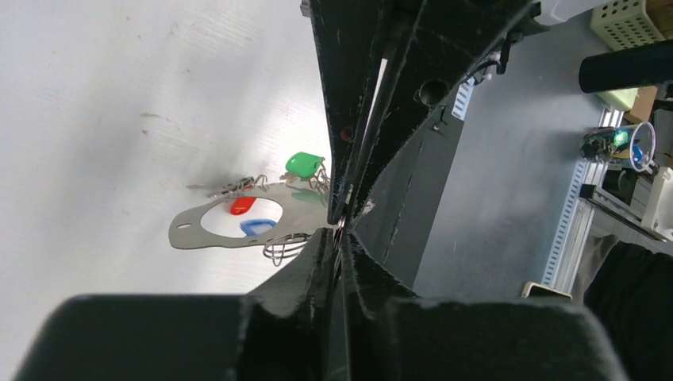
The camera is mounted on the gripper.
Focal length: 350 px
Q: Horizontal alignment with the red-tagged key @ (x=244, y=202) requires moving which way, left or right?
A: left
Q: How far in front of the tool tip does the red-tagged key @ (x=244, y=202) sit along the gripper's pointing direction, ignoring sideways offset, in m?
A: roughly 0.147 m
